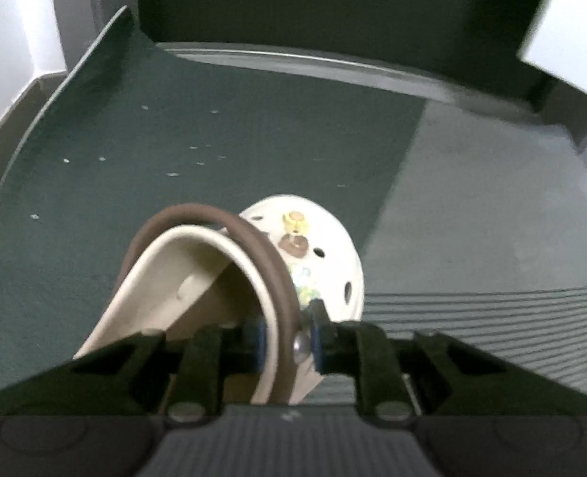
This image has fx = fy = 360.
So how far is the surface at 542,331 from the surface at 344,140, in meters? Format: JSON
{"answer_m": 0.345}
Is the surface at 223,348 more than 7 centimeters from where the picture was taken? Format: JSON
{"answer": true}
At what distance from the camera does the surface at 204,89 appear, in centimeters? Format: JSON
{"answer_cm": 45.4}
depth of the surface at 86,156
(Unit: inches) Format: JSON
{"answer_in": 14.2}
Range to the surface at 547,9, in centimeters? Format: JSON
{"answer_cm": 32.5}
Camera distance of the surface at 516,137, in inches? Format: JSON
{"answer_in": 21.2}
